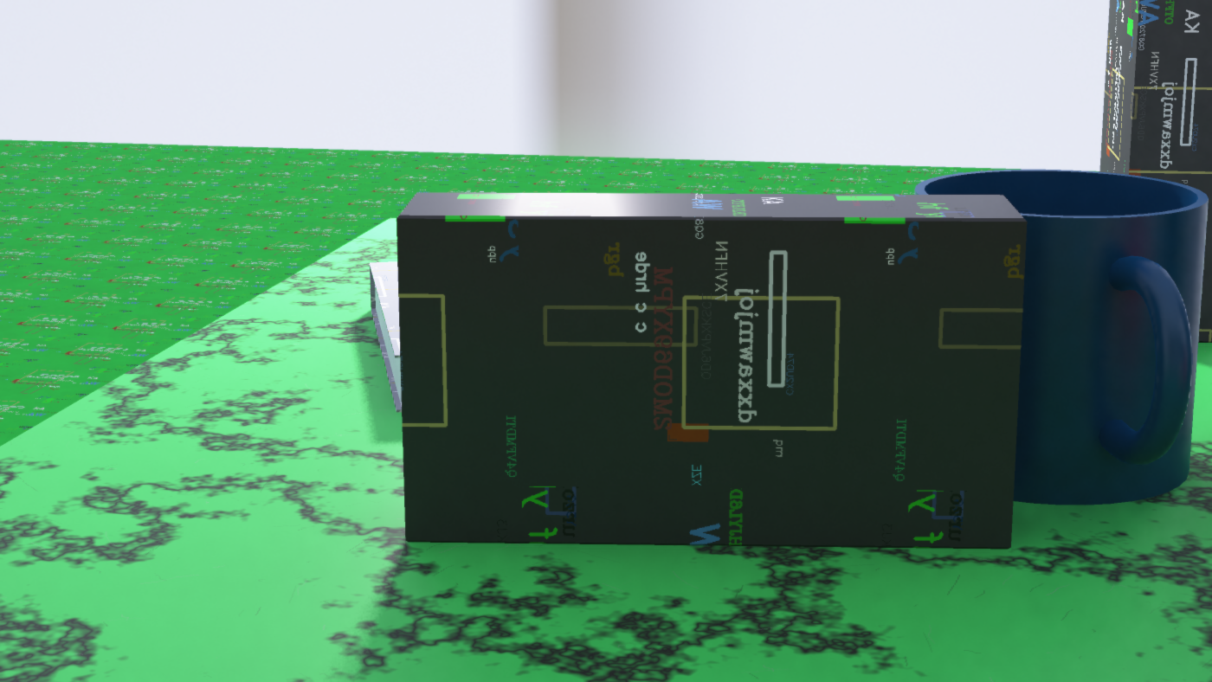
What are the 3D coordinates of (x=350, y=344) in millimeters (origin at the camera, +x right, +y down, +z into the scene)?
(-103, 1, 799)

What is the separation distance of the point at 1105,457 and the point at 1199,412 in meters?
0.117

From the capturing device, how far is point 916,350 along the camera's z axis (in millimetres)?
551

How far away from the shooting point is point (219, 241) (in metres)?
4.249

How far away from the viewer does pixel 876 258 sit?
21.46 inches

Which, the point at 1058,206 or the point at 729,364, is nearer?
the point at 729,364

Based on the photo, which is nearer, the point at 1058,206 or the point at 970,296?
the point at 970,296

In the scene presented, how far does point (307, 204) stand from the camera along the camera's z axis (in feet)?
15.373

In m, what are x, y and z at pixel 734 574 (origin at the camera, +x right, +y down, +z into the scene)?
(0.035, 0.064, 0.546)

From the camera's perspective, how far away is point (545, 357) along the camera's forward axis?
0.556 metres

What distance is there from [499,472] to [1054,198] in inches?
8.80

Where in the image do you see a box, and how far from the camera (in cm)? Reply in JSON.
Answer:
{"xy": [710, 369], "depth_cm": 55.5}

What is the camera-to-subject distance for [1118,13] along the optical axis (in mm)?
827

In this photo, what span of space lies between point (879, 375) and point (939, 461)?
0.100 ft

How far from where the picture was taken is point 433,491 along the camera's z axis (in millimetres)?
567

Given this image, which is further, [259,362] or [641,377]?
[259,362]

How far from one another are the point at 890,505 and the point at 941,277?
0.067 meters

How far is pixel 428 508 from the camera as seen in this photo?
568mm
